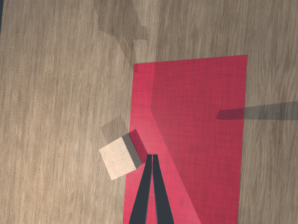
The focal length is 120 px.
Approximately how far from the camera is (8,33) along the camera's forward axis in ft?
1.612

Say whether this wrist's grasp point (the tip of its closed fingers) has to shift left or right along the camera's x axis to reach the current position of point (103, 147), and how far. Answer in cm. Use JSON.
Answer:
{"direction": "left", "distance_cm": 11.1}

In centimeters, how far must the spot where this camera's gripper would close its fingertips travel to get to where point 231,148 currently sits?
16.3

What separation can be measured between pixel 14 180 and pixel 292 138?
0.811 m

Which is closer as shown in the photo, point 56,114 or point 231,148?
point 231,148

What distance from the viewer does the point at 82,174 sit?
33.3cm

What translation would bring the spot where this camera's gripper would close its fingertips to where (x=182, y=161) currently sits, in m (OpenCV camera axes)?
(0.066, 0.045, 0.093)

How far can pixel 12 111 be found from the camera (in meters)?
0.461

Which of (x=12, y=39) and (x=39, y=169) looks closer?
(x=39, y=169)

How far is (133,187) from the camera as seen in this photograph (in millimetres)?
279

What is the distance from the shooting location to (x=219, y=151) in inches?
8.81

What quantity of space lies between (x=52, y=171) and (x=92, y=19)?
482 millimetres

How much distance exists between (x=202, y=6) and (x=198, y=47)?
0.085 meters

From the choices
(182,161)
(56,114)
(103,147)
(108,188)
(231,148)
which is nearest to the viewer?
(231,148)

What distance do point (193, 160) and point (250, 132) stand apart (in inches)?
4.46

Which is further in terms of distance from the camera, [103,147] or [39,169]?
[39,169]

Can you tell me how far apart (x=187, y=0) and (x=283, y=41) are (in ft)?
0.651

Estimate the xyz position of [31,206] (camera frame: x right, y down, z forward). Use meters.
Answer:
(-0.402, 0.322, 0.402)

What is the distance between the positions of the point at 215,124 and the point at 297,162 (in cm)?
12.9

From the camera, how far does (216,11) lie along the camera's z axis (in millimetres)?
235

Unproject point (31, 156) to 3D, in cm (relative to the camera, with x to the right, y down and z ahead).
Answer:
(-41.5, 15.7, 41.3)

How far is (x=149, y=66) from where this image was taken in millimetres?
277

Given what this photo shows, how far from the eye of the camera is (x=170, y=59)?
262mm

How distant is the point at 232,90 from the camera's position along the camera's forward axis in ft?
0.722

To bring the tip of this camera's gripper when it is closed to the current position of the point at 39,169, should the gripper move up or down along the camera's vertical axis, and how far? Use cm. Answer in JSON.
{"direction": "down", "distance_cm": 13.4}

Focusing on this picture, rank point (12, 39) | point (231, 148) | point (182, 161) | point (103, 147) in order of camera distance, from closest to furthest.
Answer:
point (231, 148) < point (182, 161) < point (103, 147) < point (12, 39)

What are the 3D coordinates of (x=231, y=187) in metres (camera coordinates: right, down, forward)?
(0.151, 0.139, 0.215)
